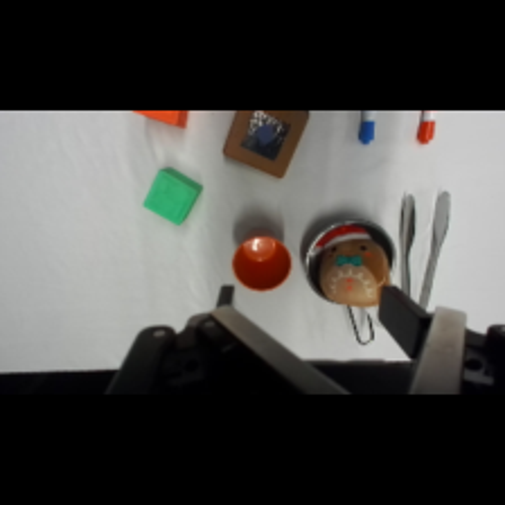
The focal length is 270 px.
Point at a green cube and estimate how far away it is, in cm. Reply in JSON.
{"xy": [172, 195], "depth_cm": 37.0}
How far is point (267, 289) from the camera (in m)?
0.399
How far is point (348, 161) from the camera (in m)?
0.408
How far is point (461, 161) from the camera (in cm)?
41.0
